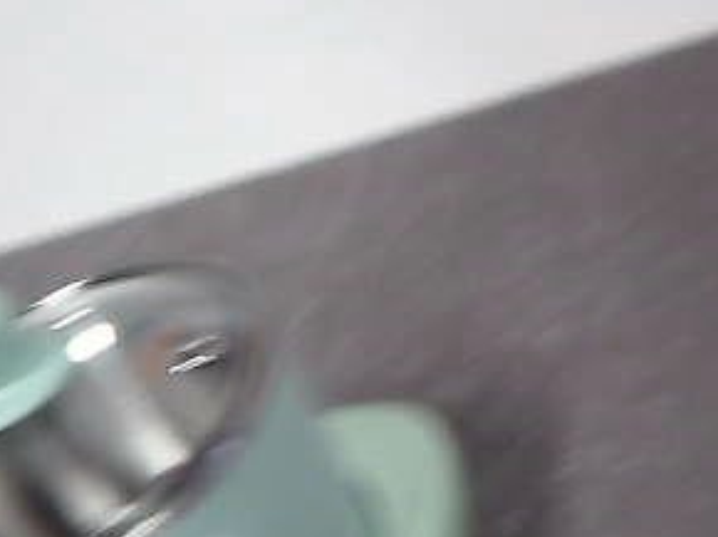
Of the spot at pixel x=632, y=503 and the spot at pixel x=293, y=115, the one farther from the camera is the spot at pixel x=293, y=115.
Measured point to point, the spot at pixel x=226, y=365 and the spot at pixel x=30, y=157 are 59.4 cm apart.
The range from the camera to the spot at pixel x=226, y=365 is 33.5 cm.
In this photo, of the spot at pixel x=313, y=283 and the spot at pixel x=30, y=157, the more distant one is the spot at pixel x=30, y=157.
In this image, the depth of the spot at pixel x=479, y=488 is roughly 45.3 cm.
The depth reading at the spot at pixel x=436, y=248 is 63.0 cm.
